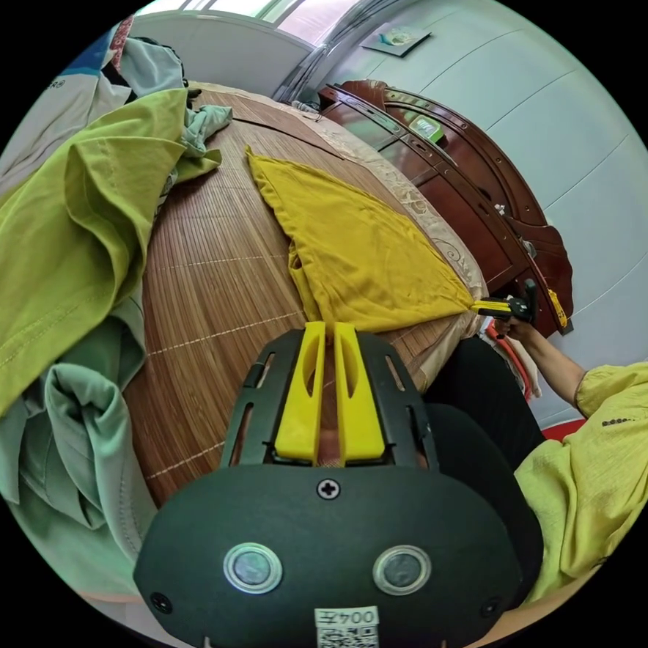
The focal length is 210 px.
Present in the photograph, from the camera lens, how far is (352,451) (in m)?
0.06

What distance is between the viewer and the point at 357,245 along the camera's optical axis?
1.119ft

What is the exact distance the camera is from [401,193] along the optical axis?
92.2 cm

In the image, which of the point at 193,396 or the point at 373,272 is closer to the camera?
the point at 193,396

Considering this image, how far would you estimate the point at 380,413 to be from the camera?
71mm

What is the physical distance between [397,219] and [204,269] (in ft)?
2.05

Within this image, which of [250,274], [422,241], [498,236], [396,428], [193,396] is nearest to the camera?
[396,428]

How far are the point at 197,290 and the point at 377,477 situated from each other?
189mm

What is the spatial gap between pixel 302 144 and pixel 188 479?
0.89 metres

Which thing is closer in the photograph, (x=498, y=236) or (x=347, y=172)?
(x=347, y=172)

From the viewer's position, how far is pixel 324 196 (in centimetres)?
38.0

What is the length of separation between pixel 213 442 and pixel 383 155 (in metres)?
1.58

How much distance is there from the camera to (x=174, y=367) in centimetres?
12.5

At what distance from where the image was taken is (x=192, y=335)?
0.14 metres

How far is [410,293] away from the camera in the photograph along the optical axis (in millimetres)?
370

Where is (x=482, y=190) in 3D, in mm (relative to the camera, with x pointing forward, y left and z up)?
(847, -937, 799)

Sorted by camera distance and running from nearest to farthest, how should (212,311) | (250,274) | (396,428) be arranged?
1. (396,428)
2. (212,311)
3. (250,274)

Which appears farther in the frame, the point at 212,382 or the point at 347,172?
the point at 347,172

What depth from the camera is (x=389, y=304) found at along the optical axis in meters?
0.30

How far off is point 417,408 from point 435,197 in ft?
4.24

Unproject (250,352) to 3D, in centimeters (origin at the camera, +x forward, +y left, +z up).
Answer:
(16.5, 6.2, -2.4)

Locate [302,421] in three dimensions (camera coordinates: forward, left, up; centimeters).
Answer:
(6.9, 0.8, -3.5)

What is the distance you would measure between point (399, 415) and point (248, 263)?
0.676 feet
